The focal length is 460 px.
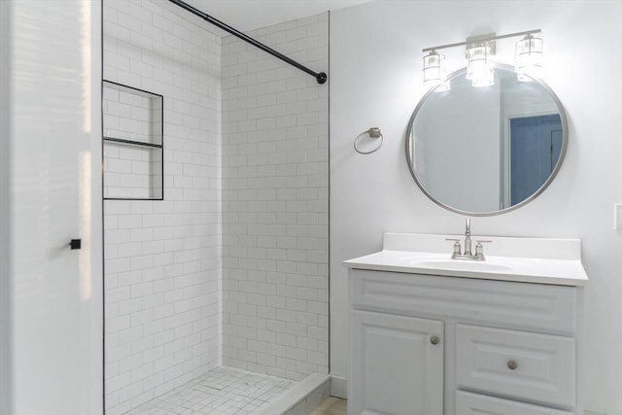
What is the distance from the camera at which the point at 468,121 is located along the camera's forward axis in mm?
2318

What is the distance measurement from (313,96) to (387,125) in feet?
1.69

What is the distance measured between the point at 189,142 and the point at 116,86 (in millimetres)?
565

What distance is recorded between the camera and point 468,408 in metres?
1.76

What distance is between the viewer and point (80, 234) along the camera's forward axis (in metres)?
1.17

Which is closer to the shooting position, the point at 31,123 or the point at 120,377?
the point at 31,123

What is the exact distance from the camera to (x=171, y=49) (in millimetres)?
2740

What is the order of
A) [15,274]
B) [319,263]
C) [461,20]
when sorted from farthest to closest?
[319,263] → [461,20] → [15,274]

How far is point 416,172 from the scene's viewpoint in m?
2.43

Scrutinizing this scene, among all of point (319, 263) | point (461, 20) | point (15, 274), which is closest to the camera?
point (15, 274)

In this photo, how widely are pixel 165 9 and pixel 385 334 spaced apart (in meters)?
2.20

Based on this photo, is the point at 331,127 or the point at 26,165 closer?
the point at 26,165

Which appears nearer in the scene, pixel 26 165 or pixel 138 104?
pixel 26 165

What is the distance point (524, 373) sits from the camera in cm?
166

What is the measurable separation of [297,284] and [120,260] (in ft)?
3.36

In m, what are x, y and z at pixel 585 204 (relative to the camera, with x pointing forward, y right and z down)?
(2.09, 1.25, -0.01)

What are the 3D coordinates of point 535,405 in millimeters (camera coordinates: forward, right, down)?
(1645, 810, 714)

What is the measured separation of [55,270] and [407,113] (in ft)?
6.16

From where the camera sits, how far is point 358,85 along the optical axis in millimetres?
2611

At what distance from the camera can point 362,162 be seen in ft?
8.50

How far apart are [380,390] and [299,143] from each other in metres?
1.50

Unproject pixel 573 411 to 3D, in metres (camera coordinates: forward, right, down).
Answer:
(1.59, 0.92, 0.71)

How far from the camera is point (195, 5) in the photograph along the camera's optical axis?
265 cm
